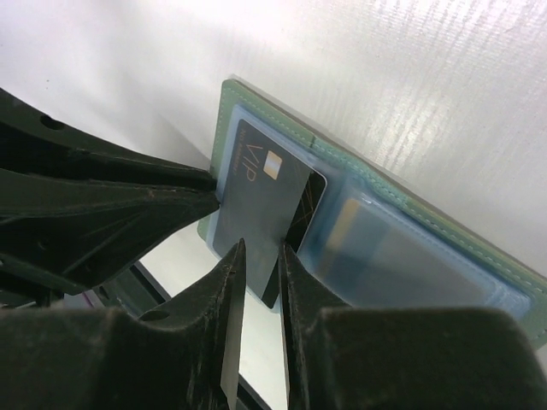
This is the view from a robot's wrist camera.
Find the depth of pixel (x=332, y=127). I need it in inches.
It's roughly 5.2 in from the lens.
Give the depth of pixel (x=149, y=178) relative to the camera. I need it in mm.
Close to 173 mm.
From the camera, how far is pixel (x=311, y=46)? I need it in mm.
The depth is 128 mm.
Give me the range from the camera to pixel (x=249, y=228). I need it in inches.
Estimated at 6.8 in.
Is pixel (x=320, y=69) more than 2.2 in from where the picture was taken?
yes
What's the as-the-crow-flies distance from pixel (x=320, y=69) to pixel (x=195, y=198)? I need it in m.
I get 0.085 m.
